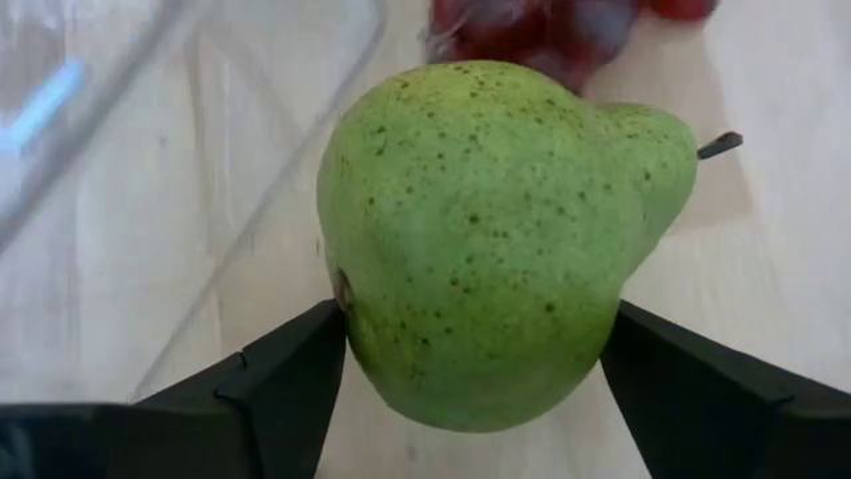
As shown by the wrist cam, the gripper reaches the green pear at pixel x=499, y=240 in aim by moving up.
In camera coordinates, the green pear at pixel x=499, y=240 has a depth of 0.071 m.
